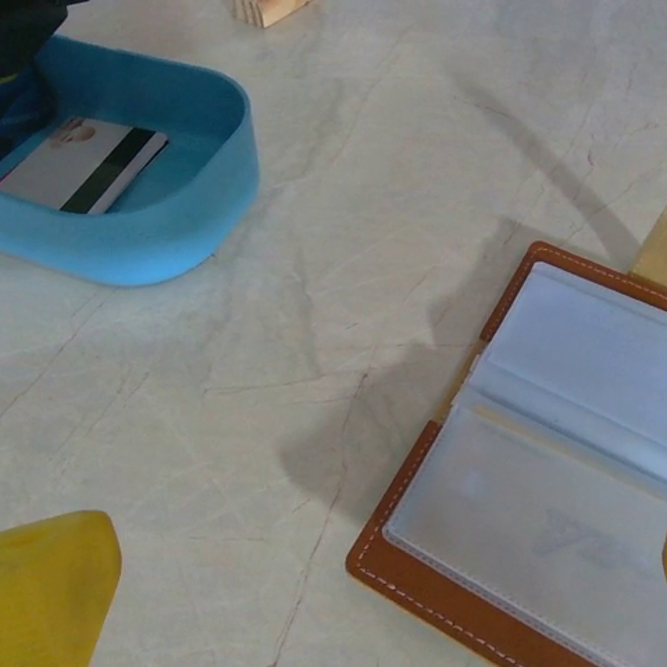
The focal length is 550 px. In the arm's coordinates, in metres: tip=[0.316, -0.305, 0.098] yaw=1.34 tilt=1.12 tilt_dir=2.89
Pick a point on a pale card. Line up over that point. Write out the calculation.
Pale card: pixel (81, 160)
Where the gripper would land: (382, 628)
Gap right in the image ≈ -0.143 m
Gap up in the image ≈ 0.197 m
Image right, in the arm's axes = (cos(yaw), sin(yaw)) = (cos(1.34), sin(1.34)) = (0.229, 0.973)
Image up, in the arm's axes = (-sin(yaw), cos(yaw)) = (-0.973, 0.229)
Move = gap right · image right + gap up · image up = -0.143 · (0.229, 0.973) + 0.197 · (-0.973, 0.229) = (-0.224, -0.094) m
Target = tip + move = (0.316, -0.305) + (-0.224, -0.094) = (0.092, -0.399) m
Distance to move = √((-0.224)² + (-0.094)²) = 0.243 m
Lined up before moving (within 0.02 m)? 0.243 ≥ 0.02, so no
